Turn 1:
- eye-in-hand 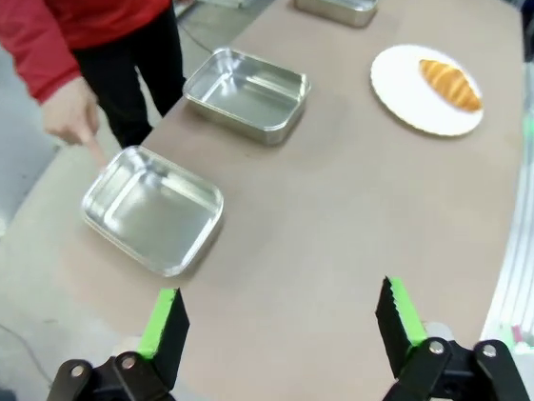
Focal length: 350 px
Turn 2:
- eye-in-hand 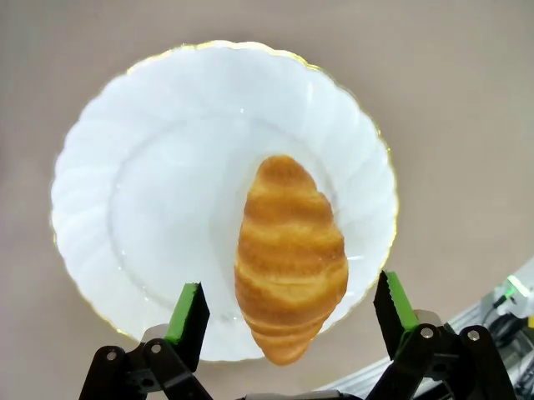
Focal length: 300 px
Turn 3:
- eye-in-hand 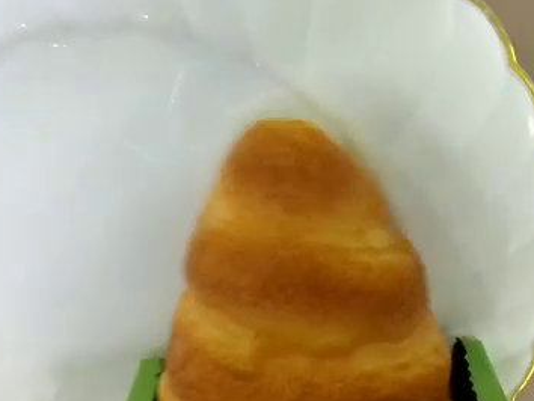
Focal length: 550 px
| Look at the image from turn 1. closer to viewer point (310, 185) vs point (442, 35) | point (310, 185) |
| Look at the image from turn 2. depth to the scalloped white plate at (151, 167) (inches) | 6.4 |
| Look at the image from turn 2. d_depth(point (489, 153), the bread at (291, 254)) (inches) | 1.7 |
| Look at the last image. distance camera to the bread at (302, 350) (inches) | 3.8 |
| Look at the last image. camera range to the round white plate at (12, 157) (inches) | 4.6 |
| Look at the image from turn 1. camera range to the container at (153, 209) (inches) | 19.2 |
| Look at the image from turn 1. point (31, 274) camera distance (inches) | 53.5 |
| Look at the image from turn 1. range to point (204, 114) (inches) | 21.4 |
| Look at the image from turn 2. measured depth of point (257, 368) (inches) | 10.0 |
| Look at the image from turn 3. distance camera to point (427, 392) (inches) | 4.0 |
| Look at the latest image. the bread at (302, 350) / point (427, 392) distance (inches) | 1.1 |
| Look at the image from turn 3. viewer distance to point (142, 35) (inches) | 4.2 |
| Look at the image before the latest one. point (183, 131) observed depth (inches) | 6.2 |
